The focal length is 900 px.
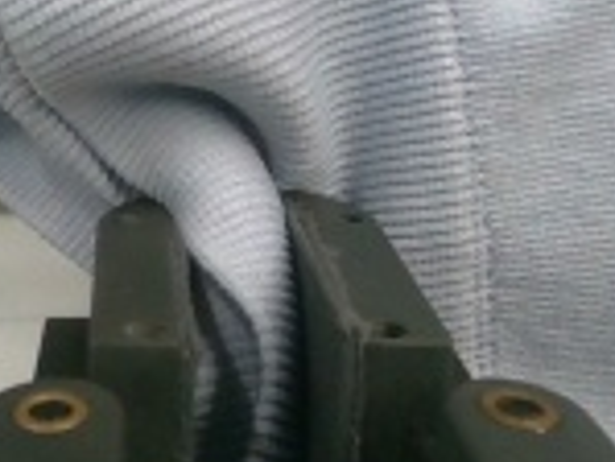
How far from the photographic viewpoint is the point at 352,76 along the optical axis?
0.362ft

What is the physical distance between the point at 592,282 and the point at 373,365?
5.9cm

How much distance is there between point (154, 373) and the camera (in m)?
0.073

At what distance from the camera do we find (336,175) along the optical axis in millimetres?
117

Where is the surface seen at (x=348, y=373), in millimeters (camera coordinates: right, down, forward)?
(3, 12, 78)

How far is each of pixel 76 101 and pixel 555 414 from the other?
0.056 metres

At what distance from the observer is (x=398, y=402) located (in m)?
0.078

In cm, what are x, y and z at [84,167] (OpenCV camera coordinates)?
(-2.6, -0.7, 10.1)

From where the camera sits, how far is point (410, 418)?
0.079 m

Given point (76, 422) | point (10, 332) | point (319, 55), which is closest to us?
point (76, 422)

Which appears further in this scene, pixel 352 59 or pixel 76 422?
pixel 352 59

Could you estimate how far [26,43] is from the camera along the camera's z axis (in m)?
0.088

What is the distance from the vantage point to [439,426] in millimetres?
73

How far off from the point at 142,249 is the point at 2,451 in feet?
0.102

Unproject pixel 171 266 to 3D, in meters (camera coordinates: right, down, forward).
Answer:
(-0.013, 0.003, 0.087)

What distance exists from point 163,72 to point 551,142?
0.181 ft

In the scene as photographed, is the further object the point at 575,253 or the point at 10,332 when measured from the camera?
the point at 10,332

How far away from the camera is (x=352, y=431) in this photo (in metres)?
0.078

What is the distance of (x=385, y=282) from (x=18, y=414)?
3.7 cm

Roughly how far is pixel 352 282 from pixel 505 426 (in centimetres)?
2.1

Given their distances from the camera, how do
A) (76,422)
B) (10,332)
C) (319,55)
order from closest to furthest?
(76,422) < (319,55) < (10,332)

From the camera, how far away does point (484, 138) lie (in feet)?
0.381

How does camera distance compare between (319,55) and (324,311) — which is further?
(319,55)
